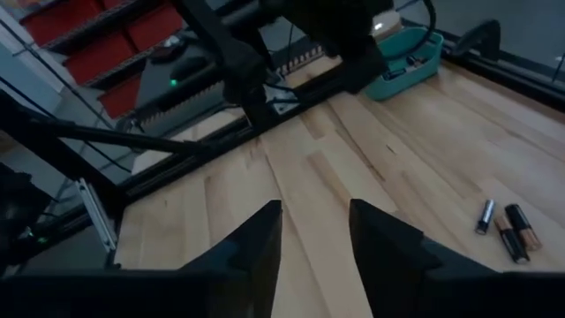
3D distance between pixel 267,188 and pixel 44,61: 254.9 cm
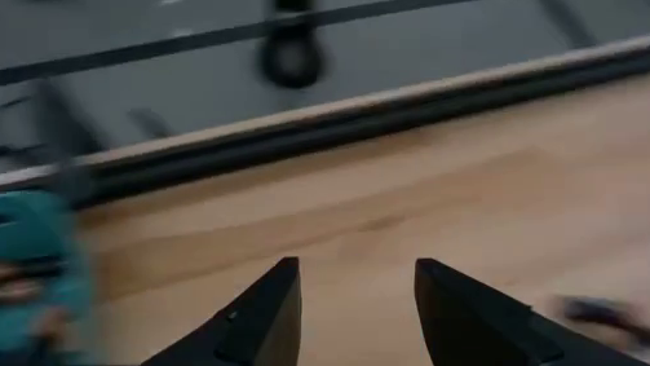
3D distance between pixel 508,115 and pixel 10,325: 36.7 cm
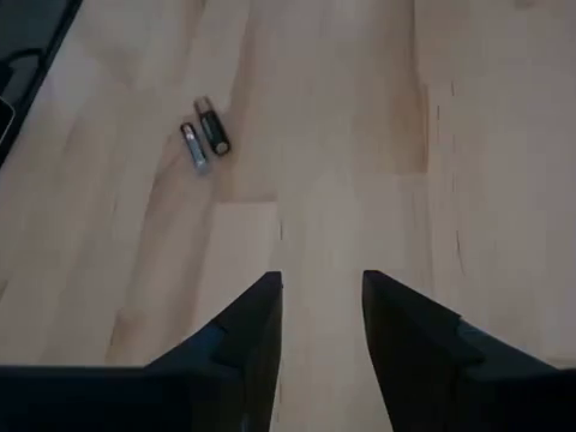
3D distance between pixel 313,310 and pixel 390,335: 13.2 cm
